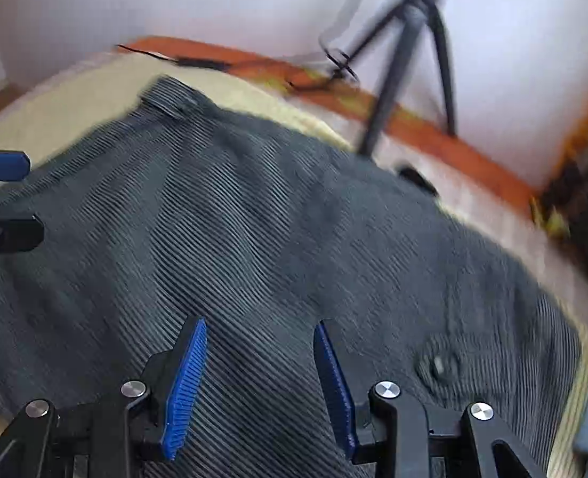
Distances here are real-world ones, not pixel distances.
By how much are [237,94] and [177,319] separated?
237 mm

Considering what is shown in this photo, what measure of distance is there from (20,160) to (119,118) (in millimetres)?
118

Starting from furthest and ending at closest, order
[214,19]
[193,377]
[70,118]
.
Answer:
[214,19]
[70,118]
[193,377]

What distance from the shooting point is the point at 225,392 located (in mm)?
132

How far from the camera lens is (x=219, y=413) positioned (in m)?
0.126

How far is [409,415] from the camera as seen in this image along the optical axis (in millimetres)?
66

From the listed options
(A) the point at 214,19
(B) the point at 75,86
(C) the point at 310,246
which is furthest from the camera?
(A) the point at 214,19

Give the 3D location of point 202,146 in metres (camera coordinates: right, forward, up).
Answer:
(-0.063, 0.220, 0.065)

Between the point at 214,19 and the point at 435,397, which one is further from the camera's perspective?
the point at 214,19

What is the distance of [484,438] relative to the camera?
5.6 centimetres

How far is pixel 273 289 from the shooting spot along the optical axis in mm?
167

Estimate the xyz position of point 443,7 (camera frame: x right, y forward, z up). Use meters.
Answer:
(0.150, 0.234, 0.219)

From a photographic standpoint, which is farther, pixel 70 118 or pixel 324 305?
pixel 70 118

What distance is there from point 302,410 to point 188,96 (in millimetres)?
241

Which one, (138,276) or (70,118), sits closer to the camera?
(138,276)

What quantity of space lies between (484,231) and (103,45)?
2.377ft

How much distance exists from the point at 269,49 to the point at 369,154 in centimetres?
23.8

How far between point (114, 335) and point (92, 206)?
9.7cm

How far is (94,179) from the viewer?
0.658ft

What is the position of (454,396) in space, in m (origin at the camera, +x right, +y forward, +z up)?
(0.089, 0.148, -0.082)

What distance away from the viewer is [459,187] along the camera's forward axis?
26.8cm

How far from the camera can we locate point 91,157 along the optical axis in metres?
0.216

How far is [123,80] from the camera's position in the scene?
0.314 meters
